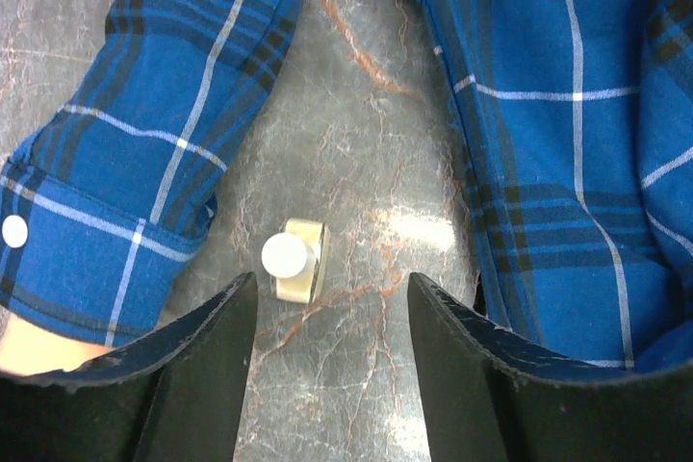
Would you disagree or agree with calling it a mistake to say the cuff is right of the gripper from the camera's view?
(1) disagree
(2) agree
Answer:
2
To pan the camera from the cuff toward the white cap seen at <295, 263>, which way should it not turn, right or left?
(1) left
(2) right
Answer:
1
